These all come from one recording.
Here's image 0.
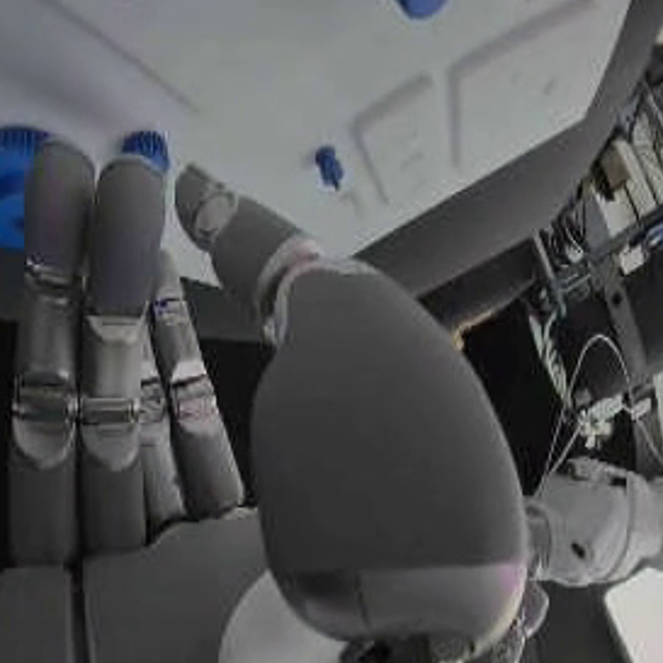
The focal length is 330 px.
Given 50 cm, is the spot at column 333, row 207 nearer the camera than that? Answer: yes
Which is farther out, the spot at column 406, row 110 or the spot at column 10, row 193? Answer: the spot at column 406, row 110
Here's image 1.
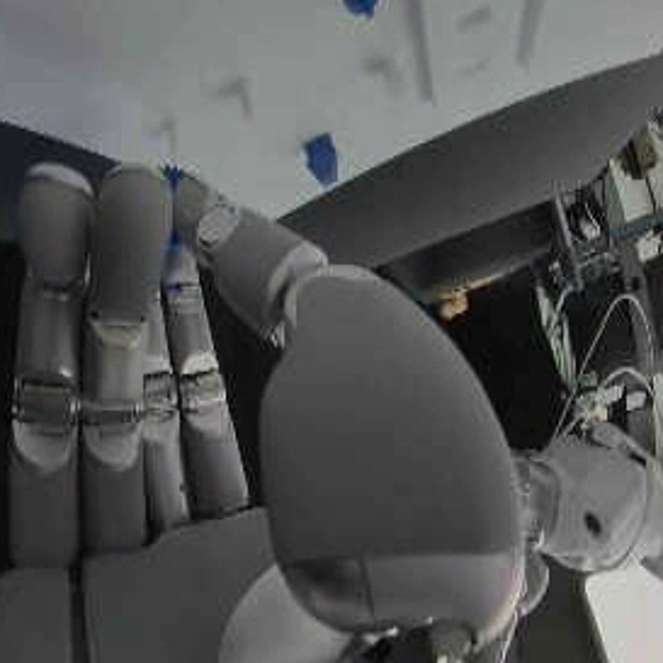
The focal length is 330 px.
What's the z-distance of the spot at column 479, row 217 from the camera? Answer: about 54.0 cm
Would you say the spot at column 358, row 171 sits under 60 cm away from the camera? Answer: yes
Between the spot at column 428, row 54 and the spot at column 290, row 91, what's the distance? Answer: about 7.3 cm
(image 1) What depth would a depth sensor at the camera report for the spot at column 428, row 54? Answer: about 14.4 cm
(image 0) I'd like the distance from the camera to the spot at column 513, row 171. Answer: about 32.2 cm
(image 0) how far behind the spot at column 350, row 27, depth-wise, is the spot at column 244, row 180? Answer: about 6.4 cm
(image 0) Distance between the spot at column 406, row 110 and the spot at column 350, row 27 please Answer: about 6.5 cm
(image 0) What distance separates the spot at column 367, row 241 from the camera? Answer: about 33.8 cm
